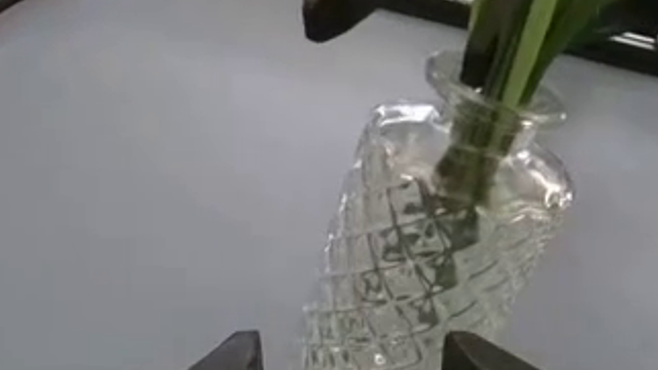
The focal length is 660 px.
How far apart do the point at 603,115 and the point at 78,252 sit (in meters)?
0.330

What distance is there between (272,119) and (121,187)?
0.099 m

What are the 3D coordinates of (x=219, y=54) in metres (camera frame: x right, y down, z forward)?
(-0.070, -0.082, 0.424)

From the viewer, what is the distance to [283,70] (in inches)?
16.51

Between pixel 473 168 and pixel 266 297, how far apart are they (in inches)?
5.91

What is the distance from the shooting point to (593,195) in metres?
0.362

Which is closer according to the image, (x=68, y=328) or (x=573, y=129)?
(x=68, y=328)

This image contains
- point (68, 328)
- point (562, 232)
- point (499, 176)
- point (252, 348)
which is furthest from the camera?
point (562, 232)

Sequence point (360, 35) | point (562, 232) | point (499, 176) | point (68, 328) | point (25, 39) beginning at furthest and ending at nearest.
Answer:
point (360, 35)
point (25, 39)
point (562, 232)
point (68, 328)
point (499, 176)

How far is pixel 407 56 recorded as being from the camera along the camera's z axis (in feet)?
1.505

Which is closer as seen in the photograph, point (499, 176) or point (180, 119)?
point (499, 176)

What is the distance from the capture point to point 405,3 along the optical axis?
0.509 meters

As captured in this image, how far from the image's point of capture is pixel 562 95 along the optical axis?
0.447 metres

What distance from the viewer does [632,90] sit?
46.7cm

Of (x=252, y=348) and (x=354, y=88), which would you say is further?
(x=354, y=88)

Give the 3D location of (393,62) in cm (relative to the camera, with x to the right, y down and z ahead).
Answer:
(4.2, -8.0, 44.8)

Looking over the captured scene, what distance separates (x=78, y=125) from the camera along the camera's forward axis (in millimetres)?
343

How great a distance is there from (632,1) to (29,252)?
233mm

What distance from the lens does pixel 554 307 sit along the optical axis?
0.291 metres

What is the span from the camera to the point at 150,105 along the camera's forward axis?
367 mm

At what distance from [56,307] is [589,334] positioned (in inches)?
8.64

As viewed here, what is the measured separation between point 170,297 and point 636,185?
0.265 m

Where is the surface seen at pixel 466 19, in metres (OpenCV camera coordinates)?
(0.099, -0.119, 0.500)
